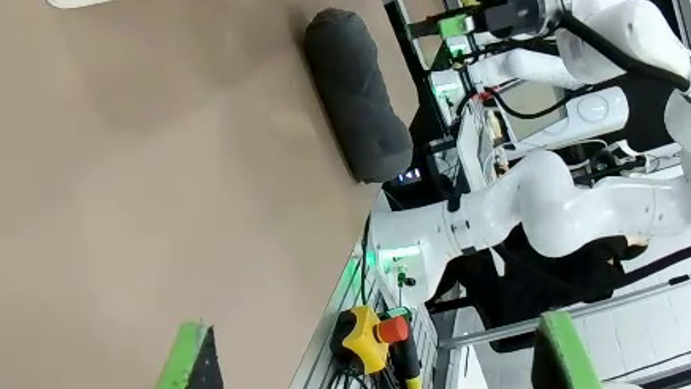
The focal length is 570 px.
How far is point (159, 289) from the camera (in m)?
0.326
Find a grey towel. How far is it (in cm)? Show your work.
Pixel: (355, 92)
Opposite edges: (323, 10), (389, 180)
Apparent size = √((389 − 323)² + (180 − 10)²) = 182 px
Actual size ≈ 21.2 cm
Distance from the camera = focal length × actual size / apparent size = 570 × 21.2 / 182 = 66.4 cm
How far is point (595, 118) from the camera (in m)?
4.491
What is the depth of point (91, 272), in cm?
27.8
